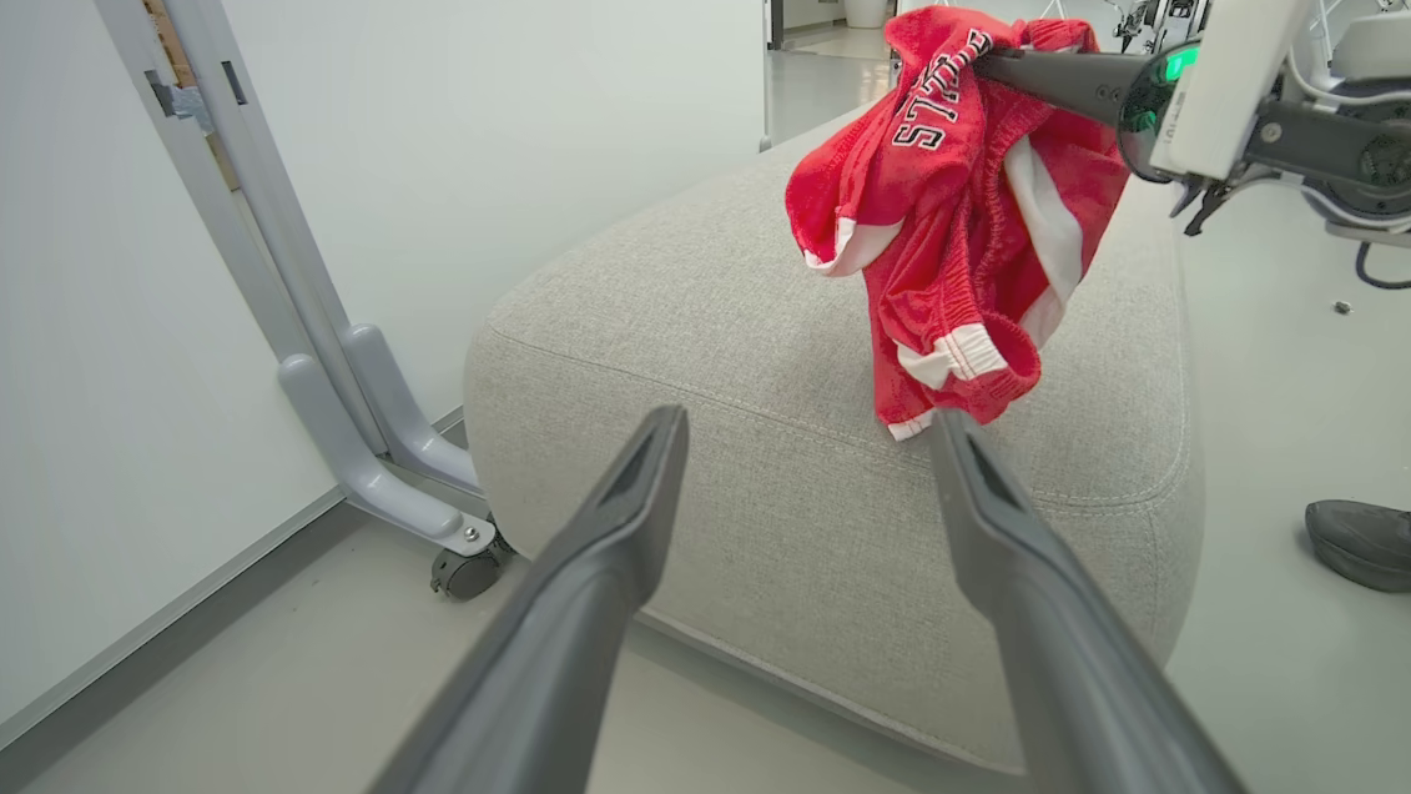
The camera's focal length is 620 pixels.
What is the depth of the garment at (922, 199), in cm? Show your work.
Actual span ≈ 14.6 cm
Edges: (814, 151), (1083, 272)
Apparent span = √((1083 − 814)² + (272 − 151)²) = 295 px
Depth = focal length × actual span ÷ apparent span = 620 × 14.6 ÷ 295 = 30.7 cm
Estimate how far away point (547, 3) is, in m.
0.77
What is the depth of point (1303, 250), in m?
1.48
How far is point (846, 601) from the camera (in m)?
0.39
